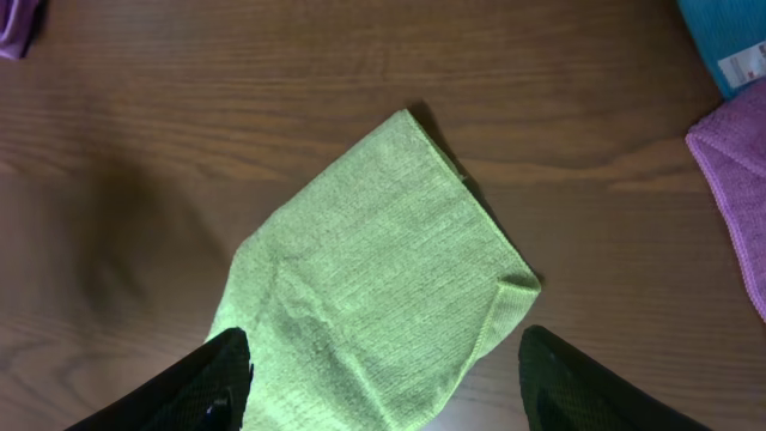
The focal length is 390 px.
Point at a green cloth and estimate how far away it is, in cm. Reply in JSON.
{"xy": [384, 285], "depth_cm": 31.5}
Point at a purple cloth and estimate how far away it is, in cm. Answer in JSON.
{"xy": [727, 138], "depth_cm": 24.5}
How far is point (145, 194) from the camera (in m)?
0.38
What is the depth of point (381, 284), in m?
0.32
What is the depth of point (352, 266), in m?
0.32
